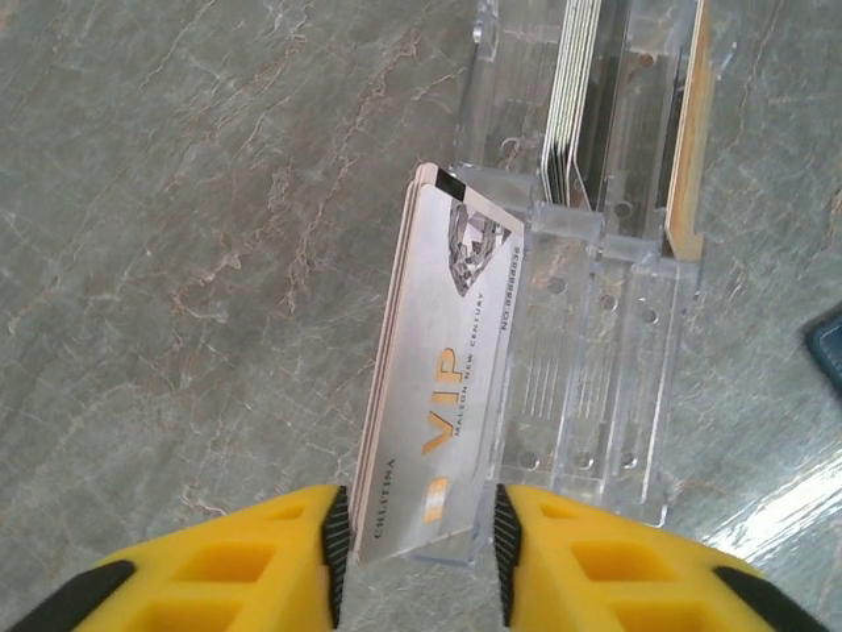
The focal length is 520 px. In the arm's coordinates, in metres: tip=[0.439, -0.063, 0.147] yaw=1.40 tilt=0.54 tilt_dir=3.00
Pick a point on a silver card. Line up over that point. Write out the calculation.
Silver card: pixel (449, 382)
Going straight down, the gripper lands at: (425, 472)
Offset right in the picture ~ 0.006 m
Offset up in the picture ~ 0.021 m
Picture right, in the arm's axes = (cos(yaw), sin(yaw)) = (cos(1.40), sin(1.40)) = (0.170, 0.985)
Picture up, in the arm's axes = (-sin(yaw), cos(yaw)) = (-0.985, 0.170)
Move = offset right * picture right + offset up * picture up = 0.006 * (0.170, 0.985) + 0.021 * (-0.985, 0.170) = (-0.020, 0.009) m
New position = tip + move = (0.439, -0.063) + (-0.020, 0.009) = (0.419, -0.054) m
Distance to move = sqrt((-0.020)**2 + 0.009**2) = 0.022 m
Lined up before moving (within 0.02 m)? 0.022 >= 0.02, so no
